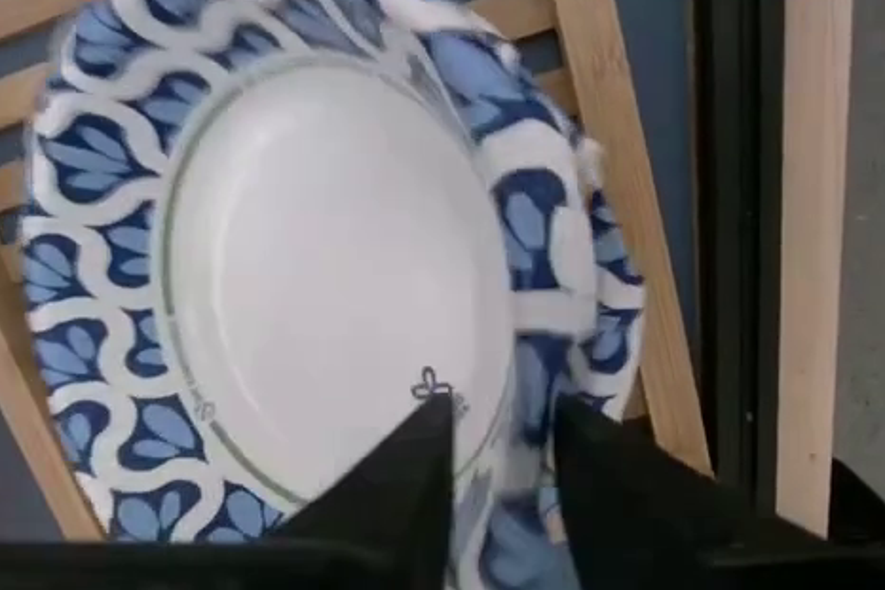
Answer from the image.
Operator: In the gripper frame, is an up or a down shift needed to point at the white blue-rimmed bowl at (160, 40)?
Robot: up
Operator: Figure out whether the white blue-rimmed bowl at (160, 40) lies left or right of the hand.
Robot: left
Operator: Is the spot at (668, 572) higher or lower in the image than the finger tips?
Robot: lower
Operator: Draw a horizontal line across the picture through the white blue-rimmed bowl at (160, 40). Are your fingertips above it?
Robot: no
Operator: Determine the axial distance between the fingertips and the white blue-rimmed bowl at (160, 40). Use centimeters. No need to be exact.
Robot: about 6 centimeters
